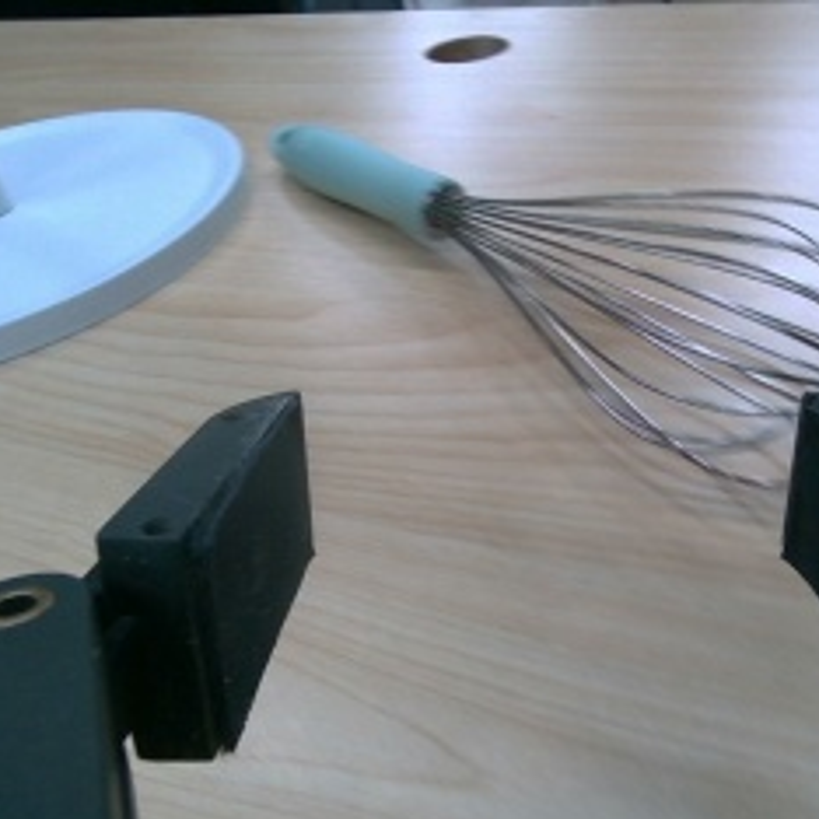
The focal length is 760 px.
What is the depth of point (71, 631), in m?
0.062
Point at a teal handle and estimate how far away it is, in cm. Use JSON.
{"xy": [344, 166], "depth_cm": 28.4}
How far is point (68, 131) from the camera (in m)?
0.371
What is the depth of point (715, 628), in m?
0.148
